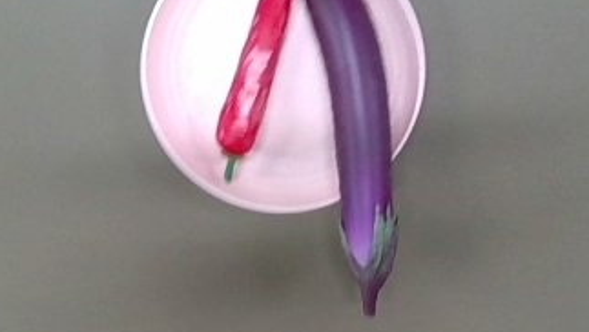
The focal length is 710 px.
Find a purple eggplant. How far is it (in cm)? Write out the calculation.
Position in the image: (340, 11)
Endpoints: (335, 135), (389, 126)
Apparent span = sqrt((389 - 335)^2 + (135 - 126)^2) = 55 px
True span ≈ 3.5 cm
Distance = focal length * true span / apparent span = 710 * 3.5 / 55 = 45.2 cm
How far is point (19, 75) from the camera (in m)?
0.53
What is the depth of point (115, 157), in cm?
53.9
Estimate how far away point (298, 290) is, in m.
0.56
